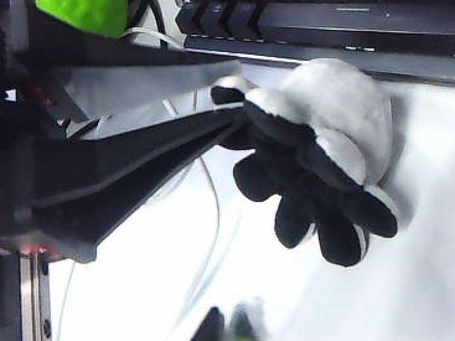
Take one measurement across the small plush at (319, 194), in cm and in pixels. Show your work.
Real span ≈ 8.3 cm
Edge pixels: (295, 70), (333, 263)
Span in the image = sqrt((333 - 295)^2 + (263 - 70)^2) = 197 px
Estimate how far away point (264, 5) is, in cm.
29.7
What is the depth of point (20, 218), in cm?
17.3
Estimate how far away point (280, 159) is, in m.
0.22
